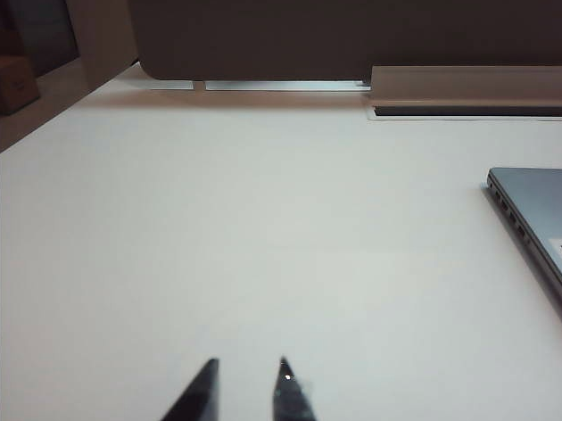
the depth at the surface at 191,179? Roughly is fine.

The surface at 191,179 sits 19 in from the camera.

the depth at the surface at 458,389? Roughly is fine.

The surface at 458,389 sits 10 in from the camera.

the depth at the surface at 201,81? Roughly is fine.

The surface at 201,81 sits 30 in from the camera.

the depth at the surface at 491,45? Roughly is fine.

The surface at 491,45 sits 27 in from the camera.

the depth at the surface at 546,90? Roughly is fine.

The surface at 546,90 sits 27 in from the camera.

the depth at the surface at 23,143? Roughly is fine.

The surface at 23,143 sits 23 in from the camera.

